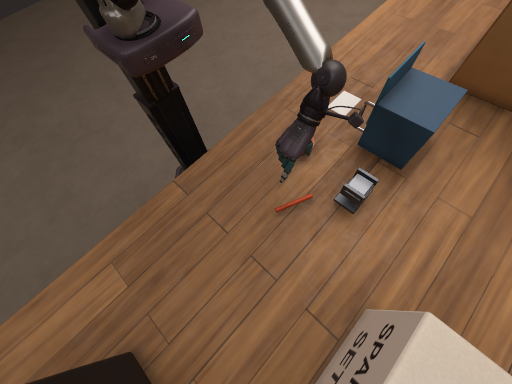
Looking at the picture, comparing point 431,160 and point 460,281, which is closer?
point 460,281

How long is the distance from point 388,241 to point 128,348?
834 millimetres

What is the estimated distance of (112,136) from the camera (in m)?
2.141

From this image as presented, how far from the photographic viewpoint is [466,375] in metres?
0.334

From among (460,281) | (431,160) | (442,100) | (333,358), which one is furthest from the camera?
(431,160)

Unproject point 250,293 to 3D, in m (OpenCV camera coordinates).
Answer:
(-0.016, 0.305, 0.683)

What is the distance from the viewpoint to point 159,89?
0.942m

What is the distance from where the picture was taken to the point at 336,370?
1.698ft

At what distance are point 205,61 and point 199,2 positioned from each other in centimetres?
131.1

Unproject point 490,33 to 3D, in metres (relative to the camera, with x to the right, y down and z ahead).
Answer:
(0.812, -0.549, 0.788)

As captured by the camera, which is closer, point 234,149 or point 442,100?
point 442,100

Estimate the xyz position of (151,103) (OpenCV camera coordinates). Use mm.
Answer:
(-437, -370, 953)

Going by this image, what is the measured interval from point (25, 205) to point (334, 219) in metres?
2.433

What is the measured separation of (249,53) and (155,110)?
1979 millimetres

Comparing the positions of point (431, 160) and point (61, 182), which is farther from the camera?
point (61, 182)

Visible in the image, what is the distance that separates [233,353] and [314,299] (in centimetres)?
26.7

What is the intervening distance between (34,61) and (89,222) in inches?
101.61

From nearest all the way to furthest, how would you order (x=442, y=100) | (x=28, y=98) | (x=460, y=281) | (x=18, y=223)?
1. (x=460, y=281)
2. (x=442, y=100)
3. (x=18, y=223)
4. (x=28, y=98)

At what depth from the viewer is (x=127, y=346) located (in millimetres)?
649

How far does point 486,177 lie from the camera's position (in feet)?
2.571

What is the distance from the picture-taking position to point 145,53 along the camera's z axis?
0.638 meters

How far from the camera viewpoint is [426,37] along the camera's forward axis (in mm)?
1139

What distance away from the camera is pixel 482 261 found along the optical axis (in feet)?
2.195
